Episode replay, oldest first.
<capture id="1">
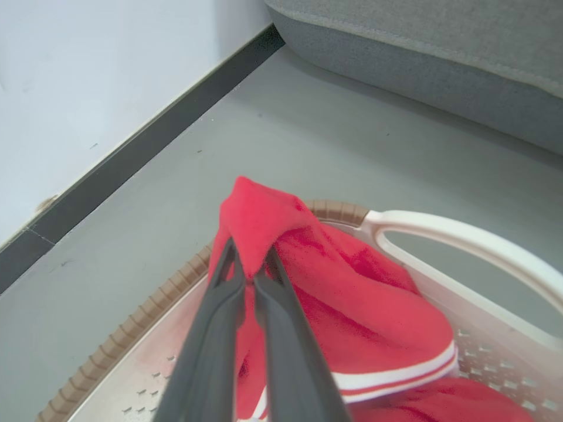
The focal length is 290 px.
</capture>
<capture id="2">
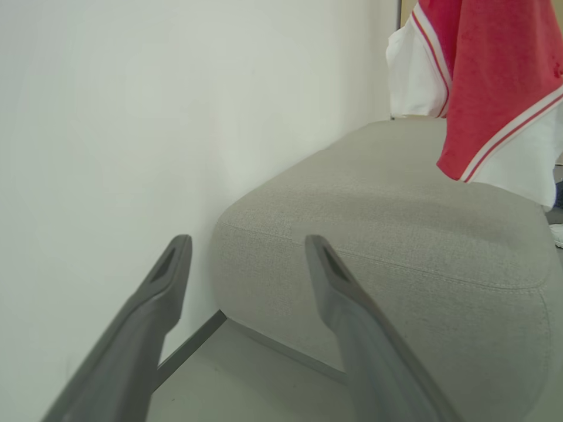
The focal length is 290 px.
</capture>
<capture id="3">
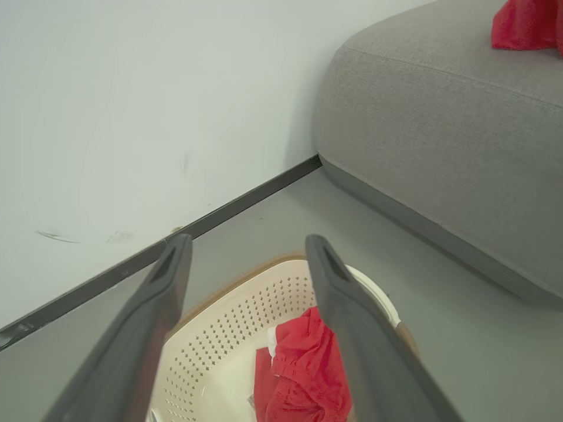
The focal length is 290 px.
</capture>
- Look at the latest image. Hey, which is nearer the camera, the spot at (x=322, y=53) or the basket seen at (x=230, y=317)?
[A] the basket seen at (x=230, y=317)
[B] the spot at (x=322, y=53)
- [A]
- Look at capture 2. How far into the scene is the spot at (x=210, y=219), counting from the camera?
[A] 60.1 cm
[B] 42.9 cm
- [A]
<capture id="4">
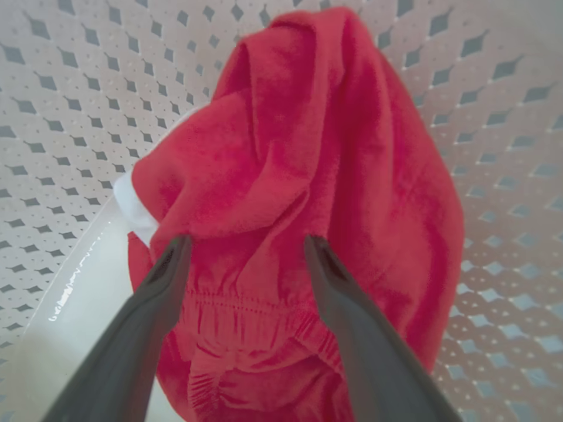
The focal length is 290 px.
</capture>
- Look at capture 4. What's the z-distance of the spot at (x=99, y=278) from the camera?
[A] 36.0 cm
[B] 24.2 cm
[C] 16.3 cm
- [C]
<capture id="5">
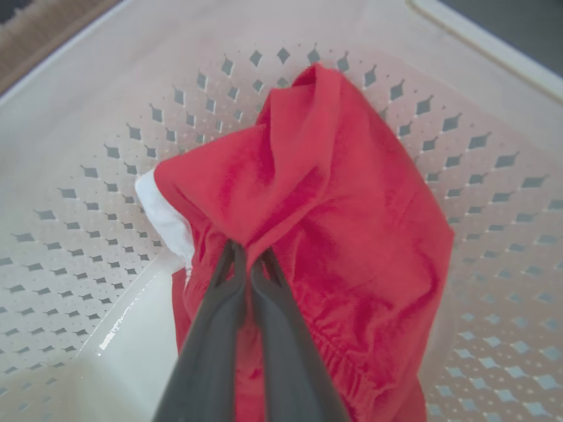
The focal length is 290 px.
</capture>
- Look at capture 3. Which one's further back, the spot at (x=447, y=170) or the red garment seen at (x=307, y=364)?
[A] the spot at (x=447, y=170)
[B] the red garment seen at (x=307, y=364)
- [A]
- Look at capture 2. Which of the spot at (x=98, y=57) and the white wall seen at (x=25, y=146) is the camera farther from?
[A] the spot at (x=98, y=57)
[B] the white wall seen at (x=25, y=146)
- [A]
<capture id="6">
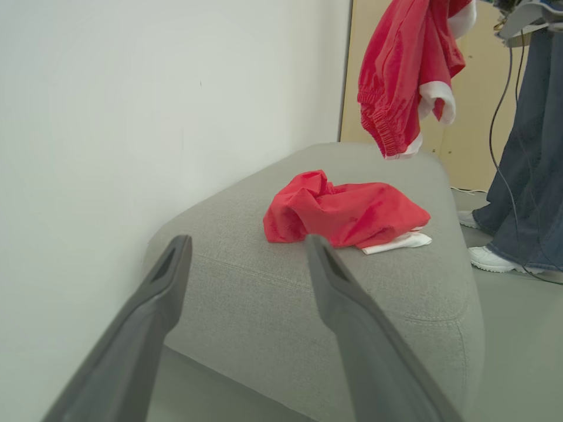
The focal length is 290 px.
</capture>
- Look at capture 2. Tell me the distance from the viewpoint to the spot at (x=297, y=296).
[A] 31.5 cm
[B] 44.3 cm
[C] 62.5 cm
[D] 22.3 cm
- [B]
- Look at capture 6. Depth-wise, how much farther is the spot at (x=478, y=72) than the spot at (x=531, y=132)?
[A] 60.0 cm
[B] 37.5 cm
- [A]
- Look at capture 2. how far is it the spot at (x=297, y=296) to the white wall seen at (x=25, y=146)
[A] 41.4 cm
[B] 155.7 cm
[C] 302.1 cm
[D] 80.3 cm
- [A]
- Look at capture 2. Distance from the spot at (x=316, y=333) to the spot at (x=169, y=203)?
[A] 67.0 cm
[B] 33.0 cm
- [B]
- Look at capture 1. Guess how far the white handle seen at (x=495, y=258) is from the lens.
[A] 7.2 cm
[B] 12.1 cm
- [B]
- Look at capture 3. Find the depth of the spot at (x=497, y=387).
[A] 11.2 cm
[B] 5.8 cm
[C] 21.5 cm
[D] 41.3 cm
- [D]
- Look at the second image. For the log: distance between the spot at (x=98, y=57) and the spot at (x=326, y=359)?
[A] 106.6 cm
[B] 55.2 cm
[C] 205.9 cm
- [B]
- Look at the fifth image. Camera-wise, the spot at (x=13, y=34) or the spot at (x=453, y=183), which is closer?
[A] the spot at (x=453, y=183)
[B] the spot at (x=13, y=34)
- [B]
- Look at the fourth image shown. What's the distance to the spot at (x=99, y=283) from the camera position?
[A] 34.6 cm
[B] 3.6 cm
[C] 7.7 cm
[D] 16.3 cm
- [D]
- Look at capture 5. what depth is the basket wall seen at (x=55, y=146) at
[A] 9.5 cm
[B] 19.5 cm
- [A]
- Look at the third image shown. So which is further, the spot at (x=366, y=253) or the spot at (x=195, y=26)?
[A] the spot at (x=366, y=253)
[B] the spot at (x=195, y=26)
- [A]
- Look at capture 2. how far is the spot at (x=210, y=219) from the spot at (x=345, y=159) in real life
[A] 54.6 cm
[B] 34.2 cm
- [B]
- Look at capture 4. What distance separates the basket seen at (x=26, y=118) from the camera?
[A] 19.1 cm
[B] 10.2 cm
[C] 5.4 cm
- [B]
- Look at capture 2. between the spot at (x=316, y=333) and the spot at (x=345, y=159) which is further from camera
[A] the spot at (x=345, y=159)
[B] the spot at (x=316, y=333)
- [A]
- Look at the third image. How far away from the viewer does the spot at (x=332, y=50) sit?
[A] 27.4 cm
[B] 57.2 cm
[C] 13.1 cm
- [B]
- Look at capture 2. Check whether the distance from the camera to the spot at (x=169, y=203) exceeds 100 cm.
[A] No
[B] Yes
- [A]
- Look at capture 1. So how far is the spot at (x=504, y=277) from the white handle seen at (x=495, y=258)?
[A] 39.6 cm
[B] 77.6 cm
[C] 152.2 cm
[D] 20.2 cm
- [D]
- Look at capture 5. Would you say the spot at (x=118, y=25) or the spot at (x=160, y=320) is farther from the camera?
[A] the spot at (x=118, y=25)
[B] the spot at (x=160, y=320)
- [B]
